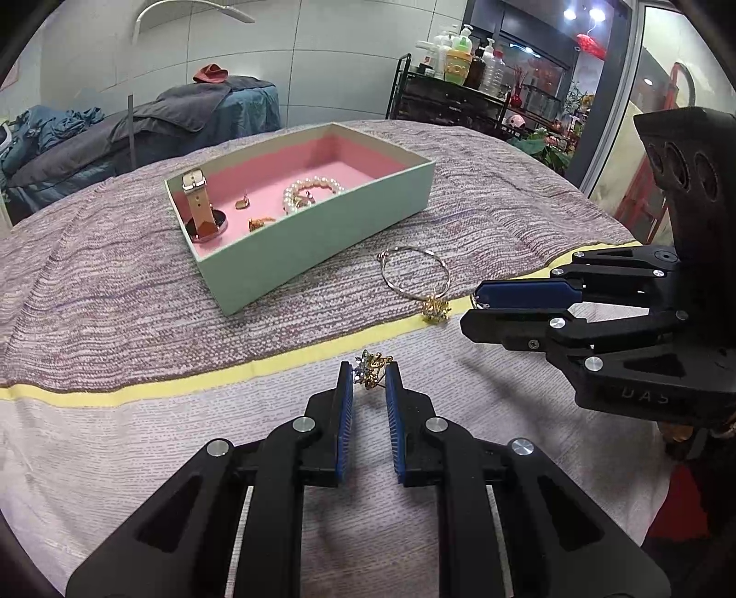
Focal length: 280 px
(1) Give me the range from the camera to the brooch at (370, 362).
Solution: Around 13.2 cm.
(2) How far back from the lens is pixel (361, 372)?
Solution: Estimated at 13.0 cm.
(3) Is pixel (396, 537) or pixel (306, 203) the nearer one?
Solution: Pixel (396, 537) is in front.
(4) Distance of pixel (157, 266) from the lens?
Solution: It's roughly 18.5 cm from the lens.
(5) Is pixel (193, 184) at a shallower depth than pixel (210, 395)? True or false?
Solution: false
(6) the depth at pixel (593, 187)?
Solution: Pixel (593, 187) sits about 124.4 cm away.
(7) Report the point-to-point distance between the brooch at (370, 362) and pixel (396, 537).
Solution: I'd say 8.4 cm.
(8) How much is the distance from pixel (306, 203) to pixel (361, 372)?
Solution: Estimated: 17.7 cm.
